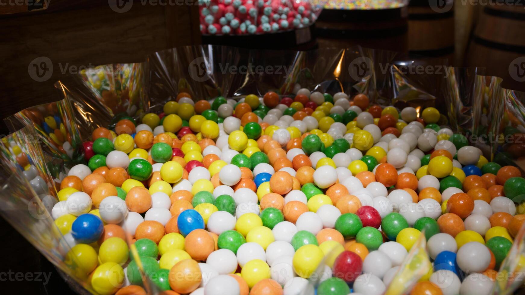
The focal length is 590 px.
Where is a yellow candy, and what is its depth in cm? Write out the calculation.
Position in the image: (307, 260)
Edge pixels: (297, 274), (316, 246)
Apparent size = sqrt((316 - 297)^2 + (274 - 246)^2) = 34 px
Physical size: about 2.4 cm
Depth = focal length * physical size / apparent size = 590 * 2.4 / 34 = 41.6 cm
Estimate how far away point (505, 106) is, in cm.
54.0
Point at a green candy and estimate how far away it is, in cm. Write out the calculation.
Position in the image: (146, 266)
Edge pixels: (127, 278), (156, 260)
Apparent size = sqrt((156 - 127)^2 + (278 - 260)^2) = 34 px
Physical size: about 2.3 cm
Depth = focal length * physical size / apparent size = 590 * 2.3 / 34 = 39.9 cm
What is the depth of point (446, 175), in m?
0.528
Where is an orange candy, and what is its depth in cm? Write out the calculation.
Position in the image: (199, 244)
Edge pixels: (193, 229), (205, 259)
Apparent size = sqrt((205 - 193)^2 + (259 - 229)^2) = 32 px
Physical size: about 2.3 cm
Depth = focal length * physical size / apparent size = 590 * 2.3 / 32 = 42.4 cm
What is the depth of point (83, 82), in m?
0.586
